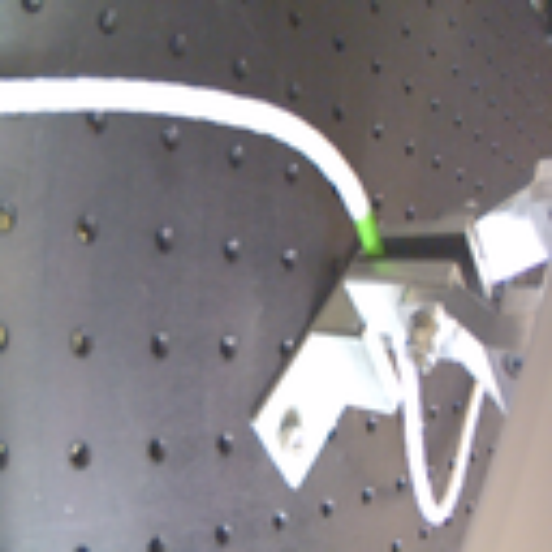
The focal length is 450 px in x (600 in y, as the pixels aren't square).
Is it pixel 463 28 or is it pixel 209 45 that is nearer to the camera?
pixel 209 45

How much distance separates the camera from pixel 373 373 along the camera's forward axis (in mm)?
160

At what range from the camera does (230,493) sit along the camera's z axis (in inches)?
6.02

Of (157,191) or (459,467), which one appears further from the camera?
(459,467)

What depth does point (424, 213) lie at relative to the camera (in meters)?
0.227

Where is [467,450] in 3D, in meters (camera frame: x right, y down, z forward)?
(0.120, 0.081, 0.253)

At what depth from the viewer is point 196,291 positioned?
0.485 ft

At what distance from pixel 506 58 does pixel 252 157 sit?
25.9cm

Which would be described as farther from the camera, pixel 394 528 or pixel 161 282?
pixel 394 528

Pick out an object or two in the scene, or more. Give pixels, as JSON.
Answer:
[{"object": "cable", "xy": [222, 109]}]

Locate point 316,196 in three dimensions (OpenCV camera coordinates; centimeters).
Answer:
(1.8, -2.4, 18.1)

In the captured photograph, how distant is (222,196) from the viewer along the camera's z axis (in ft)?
0.508

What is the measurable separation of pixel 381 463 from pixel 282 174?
4.36 inches

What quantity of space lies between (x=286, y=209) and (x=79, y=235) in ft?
0.257

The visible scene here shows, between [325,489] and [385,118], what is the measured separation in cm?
13.2

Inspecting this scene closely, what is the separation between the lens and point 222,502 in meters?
0.151

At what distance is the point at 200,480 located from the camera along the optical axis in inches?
5.75

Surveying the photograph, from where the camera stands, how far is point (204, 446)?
148 mm
